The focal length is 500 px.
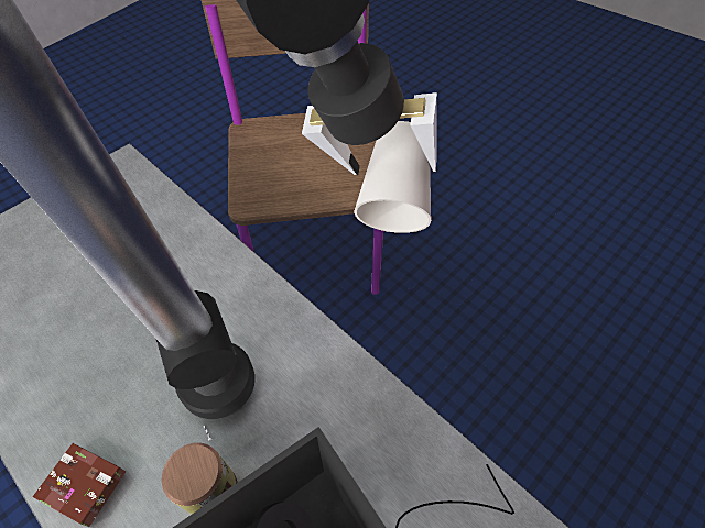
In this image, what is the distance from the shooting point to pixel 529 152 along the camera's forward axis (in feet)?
6.98

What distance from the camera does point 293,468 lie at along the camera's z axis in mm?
616

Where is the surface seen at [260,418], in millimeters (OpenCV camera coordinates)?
(-141, 237, 766)

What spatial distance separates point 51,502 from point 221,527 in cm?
25.5

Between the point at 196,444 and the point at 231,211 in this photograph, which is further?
the point at 231,211

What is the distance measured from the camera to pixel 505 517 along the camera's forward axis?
26.97 inches

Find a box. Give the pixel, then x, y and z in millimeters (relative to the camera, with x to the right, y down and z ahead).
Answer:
(79, 485), at (-373, 304, 685)

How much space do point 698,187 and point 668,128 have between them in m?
0.36

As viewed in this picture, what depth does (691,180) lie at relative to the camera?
202.5cm

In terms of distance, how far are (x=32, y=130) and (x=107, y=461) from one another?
20.95 inches

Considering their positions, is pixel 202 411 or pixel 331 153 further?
pixel 202 411

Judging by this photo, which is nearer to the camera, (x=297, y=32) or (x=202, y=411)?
(x=297, y=32)

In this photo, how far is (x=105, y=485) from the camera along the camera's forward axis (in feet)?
2.25

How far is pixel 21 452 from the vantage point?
738 millimetres

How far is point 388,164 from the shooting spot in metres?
0.57

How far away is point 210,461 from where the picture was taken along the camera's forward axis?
0.62 metres

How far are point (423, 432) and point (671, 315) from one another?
1321 mm

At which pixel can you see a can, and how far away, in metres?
[196, 476], 0.614 metres

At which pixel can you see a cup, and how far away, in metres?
(397, 182), 0.561 metres

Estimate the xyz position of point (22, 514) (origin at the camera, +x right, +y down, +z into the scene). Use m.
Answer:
(-0.871, 0.662, 1.323)
